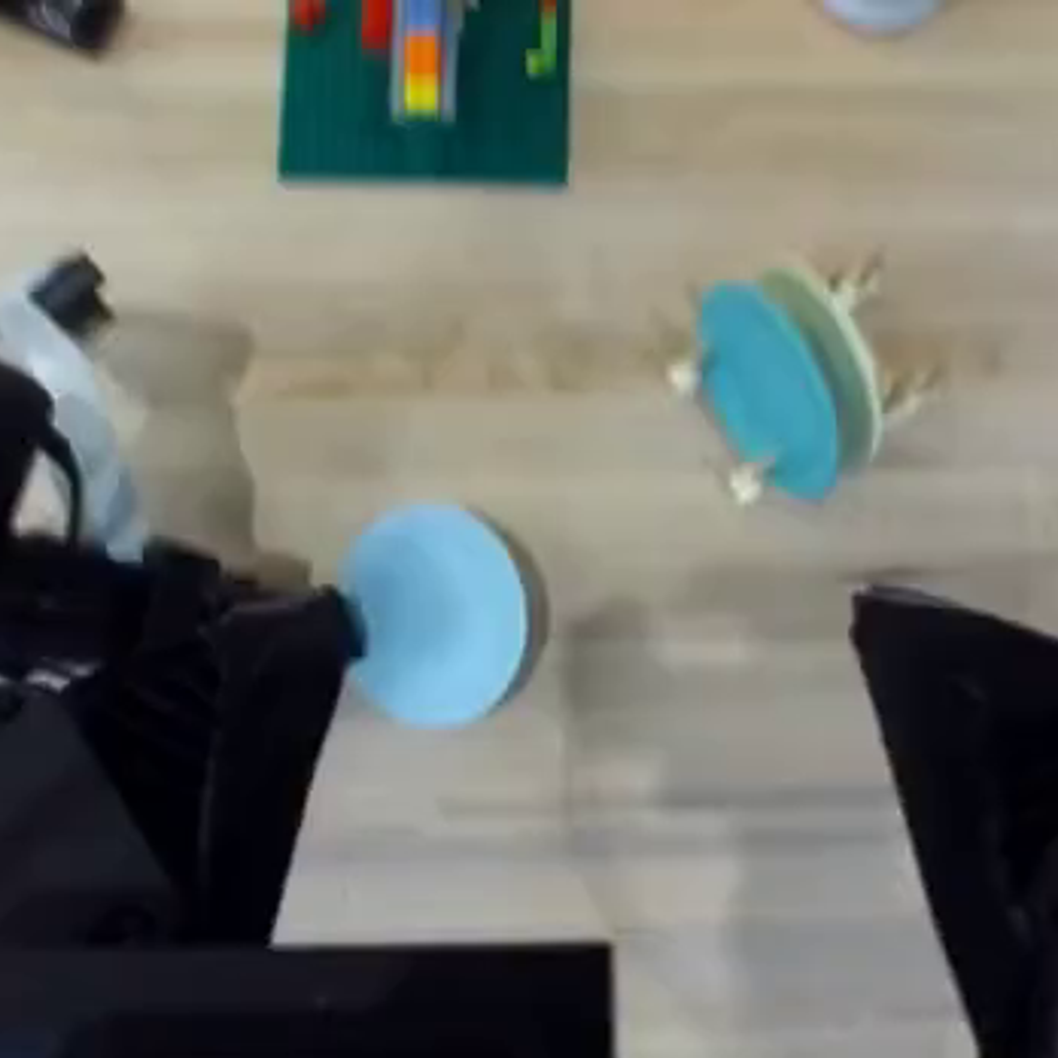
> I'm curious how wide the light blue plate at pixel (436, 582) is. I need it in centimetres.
8.6 cm
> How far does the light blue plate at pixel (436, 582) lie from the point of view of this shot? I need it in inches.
22.9 in
